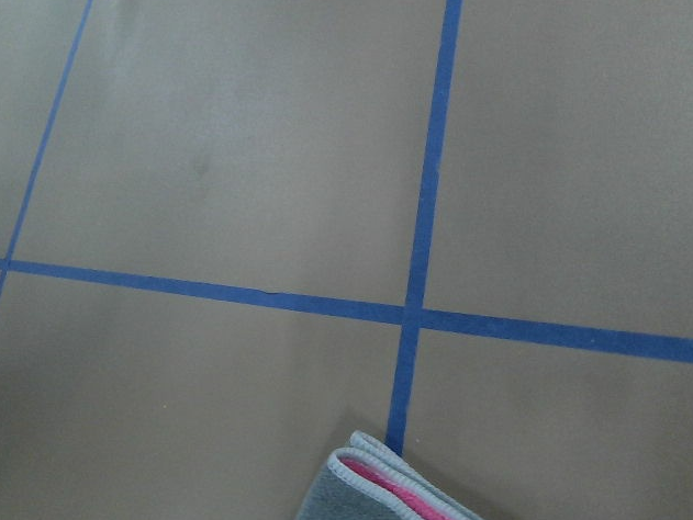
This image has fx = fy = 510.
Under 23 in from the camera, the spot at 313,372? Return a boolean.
true
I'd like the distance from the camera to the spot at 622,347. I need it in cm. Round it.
around 22 cm
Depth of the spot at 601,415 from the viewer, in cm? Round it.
around 22 cm
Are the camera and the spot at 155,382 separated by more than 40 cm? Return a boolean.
false
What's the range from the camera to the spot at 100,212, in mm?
around 413 mm
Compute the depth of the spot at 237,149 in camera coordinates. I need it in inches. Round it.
around 14 in
